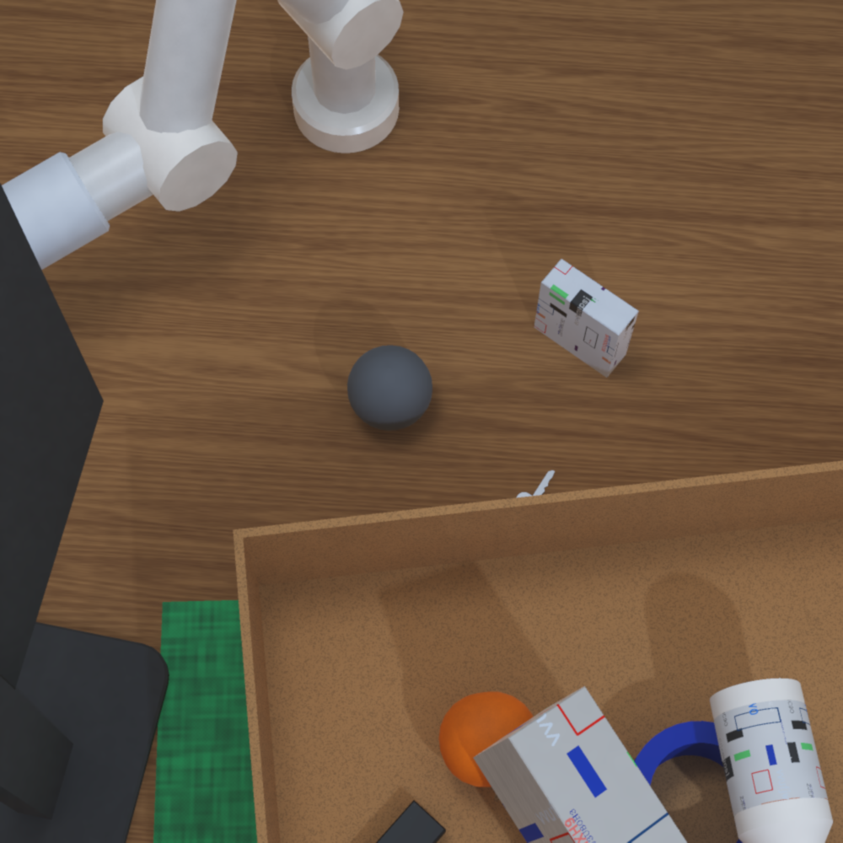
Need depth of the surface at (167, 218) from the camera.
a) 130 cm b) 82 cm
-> a
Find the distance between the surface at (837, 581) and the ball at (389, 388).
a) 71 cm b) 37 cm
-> b
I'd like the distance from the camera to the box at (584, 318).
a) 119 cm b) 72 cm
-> a
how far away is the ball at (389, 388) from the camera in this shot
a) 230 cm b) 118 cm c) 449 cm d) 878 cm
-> b
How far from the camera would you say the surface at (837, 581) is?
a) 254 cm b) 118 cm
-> b
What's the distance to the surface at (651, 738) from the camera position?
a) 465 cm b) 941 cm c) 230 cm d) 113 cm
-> d
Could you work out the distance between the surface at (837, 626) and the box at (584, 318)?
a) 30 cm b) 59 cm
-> a
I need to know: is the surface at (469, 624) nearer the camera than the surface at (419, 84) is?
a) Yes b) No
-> a
